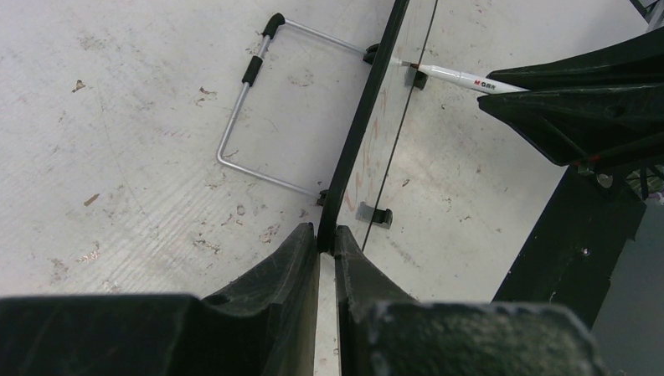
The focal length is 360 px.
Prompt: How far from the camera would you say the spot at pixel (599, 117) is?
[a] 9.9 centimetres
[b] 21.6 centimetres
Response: b

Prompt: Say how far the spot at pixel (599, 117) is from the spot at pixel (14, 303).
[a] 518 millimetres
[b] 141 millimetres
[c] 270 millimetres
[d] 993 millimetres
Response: c

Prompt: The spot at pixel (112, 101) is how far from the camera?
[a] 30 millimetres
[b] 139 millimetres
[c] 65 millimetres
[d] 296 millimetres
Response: d

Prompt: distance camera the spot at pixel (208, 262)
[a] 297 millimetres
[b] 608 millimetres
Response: a

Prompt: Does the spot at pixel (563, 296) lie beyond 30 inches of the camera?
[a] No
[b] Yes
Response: a

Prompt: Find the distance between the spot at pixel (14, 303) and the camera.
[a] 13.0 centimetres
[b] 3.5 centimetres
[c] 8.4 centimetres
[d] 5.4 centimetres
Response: b

